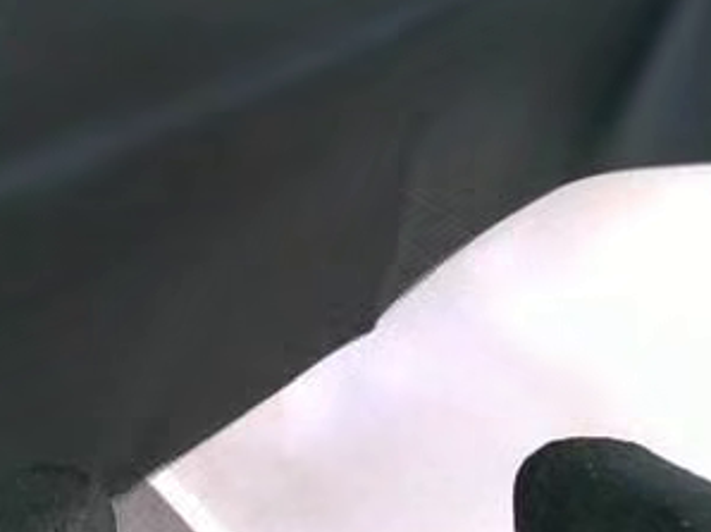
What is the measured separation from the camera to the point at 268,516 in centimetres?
85.9

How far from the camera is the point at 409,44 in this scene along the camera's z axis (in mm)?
314

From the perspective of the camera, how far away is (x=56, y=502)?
3.28 inches

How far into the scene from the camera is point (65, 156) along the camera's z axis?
22.6cm

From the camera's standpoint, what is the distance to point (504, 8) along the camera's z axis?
35.0 cm

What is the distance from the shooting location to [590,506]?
86 mm

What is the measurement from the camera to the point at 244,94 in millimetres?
264

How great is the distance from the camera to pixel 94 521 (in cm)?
8.9

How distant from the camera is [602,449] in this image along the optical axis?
3.66 inches
